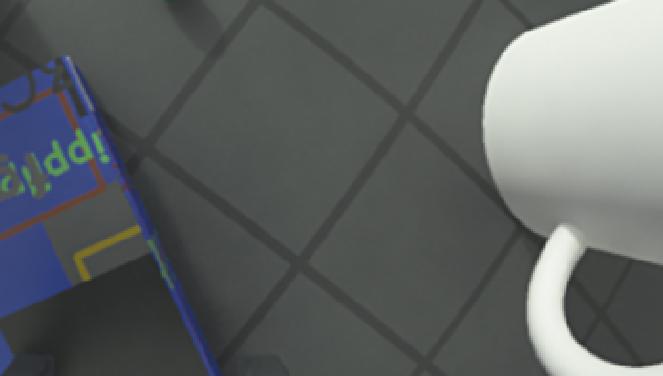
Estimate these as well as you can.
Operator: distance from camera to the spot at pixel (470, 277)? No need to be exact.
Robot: around 16 cm
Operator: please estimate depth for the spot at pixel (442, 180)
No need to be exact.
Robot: around 16 cm
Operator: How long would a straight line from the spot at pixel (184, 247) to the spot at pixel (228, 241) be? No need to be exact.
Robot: around 1 cm
